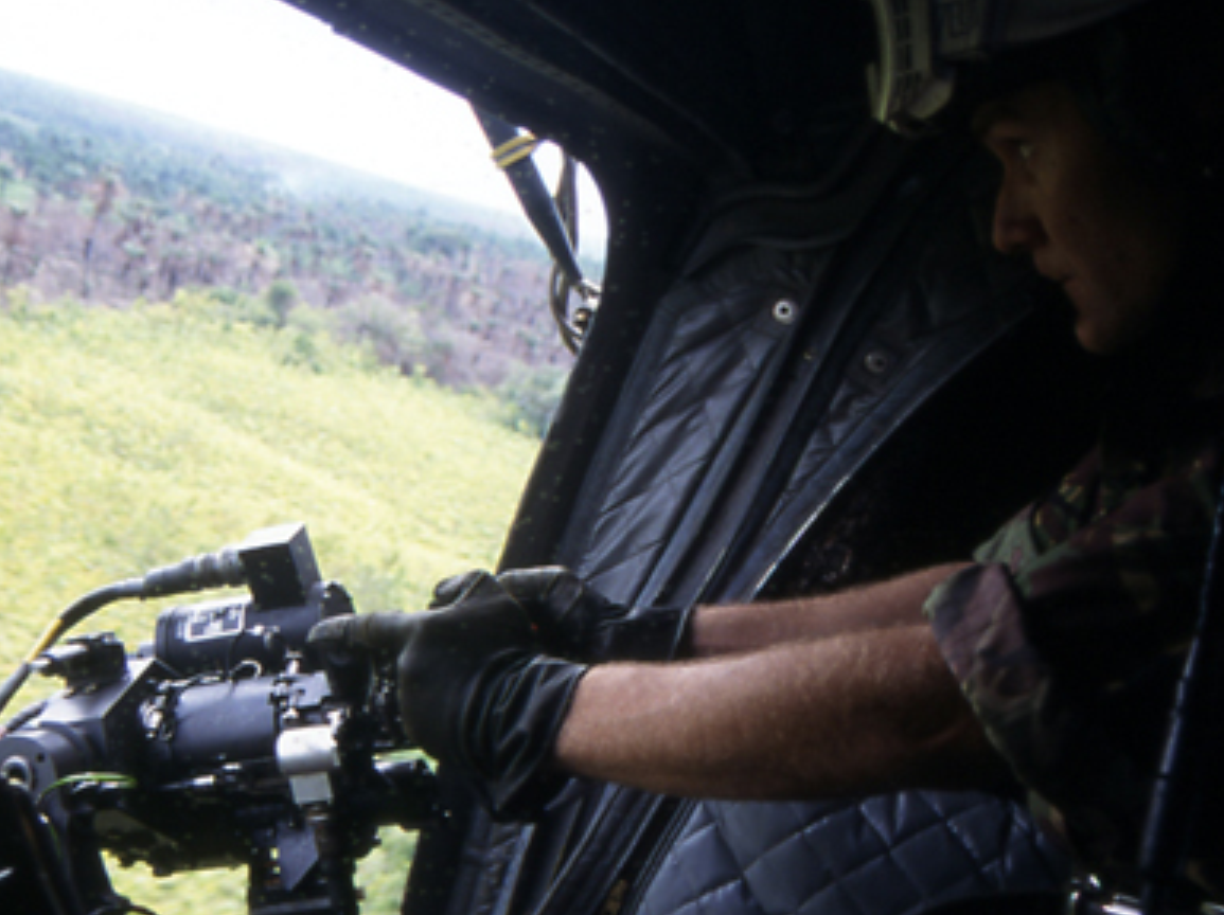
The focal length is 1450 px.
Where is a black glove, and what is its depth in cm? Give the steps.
Location: (472, 687)
Edges: (398, 614), (561, 779)
Size in pixels = √((561 − 398)² + (779 − 614)²) = 232 px
True size ≈ 19.2 cm
Depth = focal length × true size ÷ size in pixels = 1450 × 19.2 ÷ 232 = 120.0 cm
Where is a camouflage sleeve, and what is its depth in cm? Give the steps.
Location: (1082, 640)
Edges: (1047, 824), (1117, 471)
Size in pixels = √((1117 − 1047)² + (824 − 471)²) = 360 px
True size ≈ 23.1 cm
Depth = focal length × true size ÷ size in pixels = 1450 × 23.1 ÷ 360 = 93.0 cm
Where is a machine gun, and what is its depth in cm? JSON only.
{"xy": [189, 805], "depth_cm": 144.1}
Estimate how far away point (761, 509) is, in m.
1.738
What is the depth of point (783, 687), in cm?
104.6
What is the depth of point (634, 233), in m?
1.799
